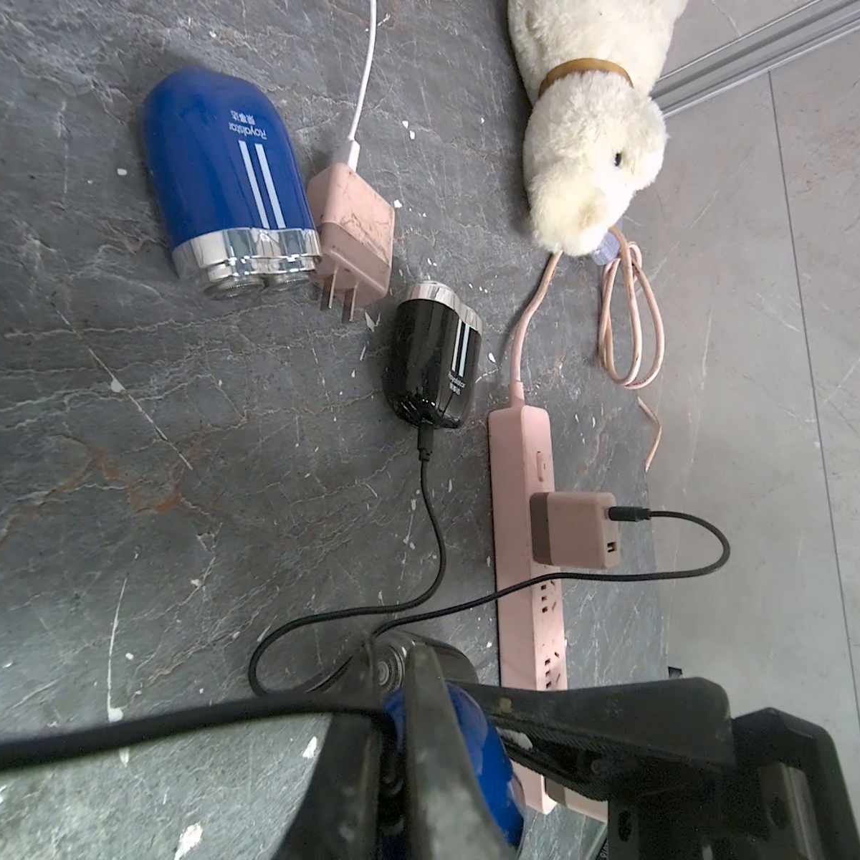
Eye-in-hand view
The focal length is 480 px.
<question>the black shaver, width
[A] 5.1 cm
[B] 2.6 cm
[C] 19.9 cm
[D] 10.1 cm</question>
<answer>A</answer>
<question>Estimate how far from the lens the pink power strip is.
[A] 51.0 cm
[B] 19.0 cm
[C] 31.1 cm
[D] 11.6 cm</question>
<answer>C</answer>
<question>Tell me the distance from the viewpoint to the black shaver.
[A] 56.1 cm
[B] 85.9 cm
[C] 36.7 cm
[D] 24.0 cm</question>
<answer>D</answer>
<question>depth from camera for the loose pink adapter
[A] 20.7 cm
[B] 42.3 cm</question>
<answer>A</answer>
